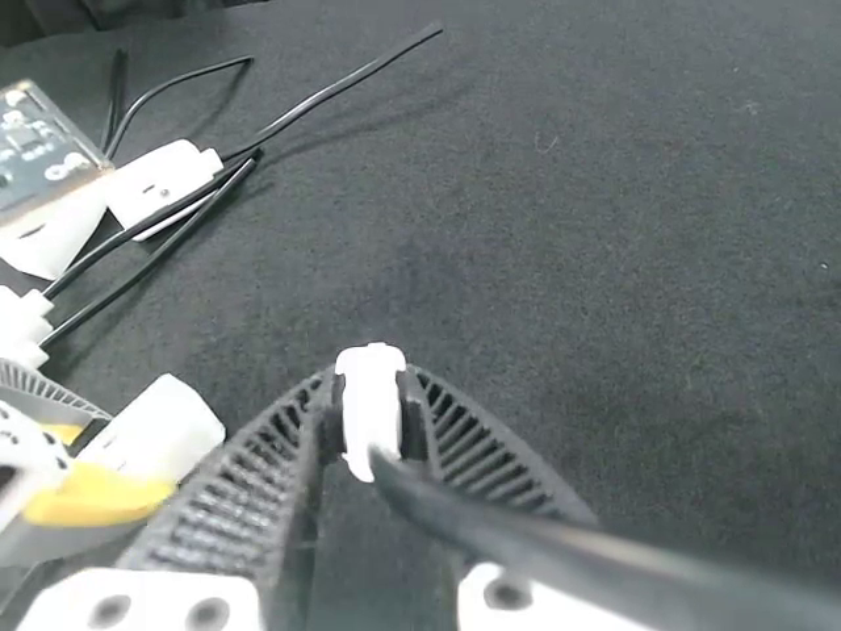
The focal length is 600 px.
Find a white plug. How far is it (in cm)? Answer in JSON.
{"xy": [171, 171], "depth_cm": 28.1}
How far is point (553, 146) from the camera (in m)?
0.275
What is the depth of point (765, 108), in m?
0.264
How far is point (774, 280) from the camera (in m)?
0.220
